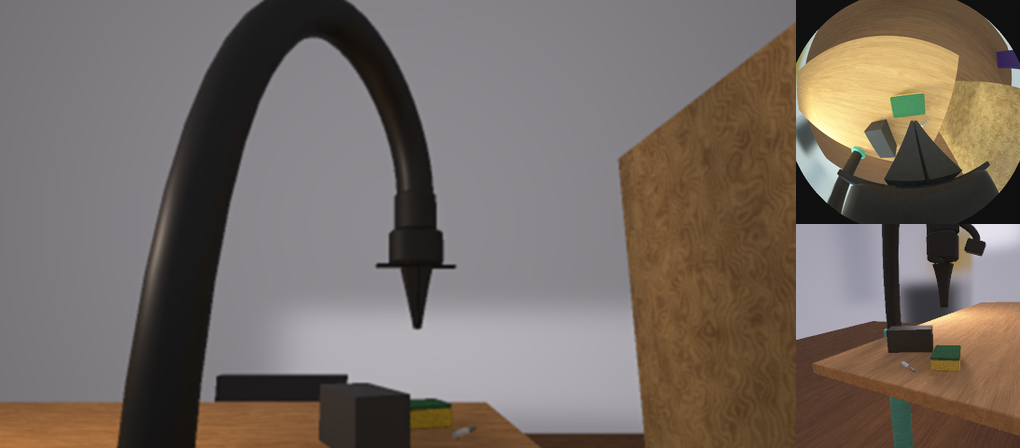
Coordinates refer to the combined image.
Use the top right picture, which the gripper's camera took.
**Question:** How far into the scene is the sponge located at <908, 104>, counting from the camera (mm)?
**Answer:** That's 215 millimeters.

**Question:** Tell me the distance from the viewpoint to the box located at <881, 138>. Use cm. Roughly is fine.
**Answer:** I'd estimate 21 centimeters.

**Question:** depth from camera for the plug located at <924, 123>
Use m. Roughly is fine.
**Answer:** 0.26 meters or so.

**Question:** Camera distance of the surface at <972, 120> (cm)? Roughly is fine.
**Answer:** 37 centimeters.

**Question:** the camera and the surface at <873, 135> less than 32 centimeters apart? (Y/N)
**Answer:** Y.

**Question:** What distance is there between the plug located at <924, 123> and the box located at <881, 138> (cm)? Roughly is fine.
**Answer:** It's about 15 centimeters.

